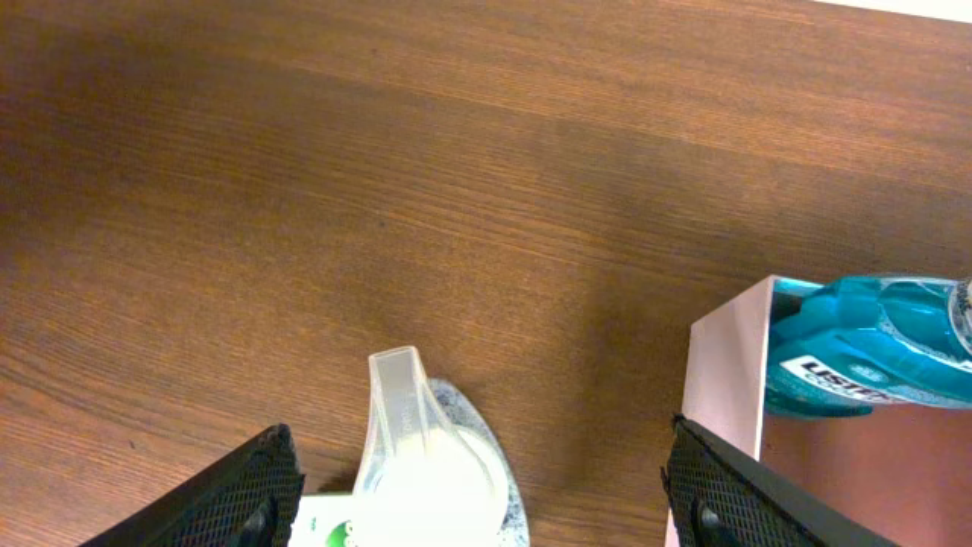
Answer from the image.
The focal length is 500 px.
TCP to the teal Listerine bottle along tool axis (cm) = 6.4
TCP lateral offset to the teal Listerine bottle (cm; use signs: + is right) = 12.8
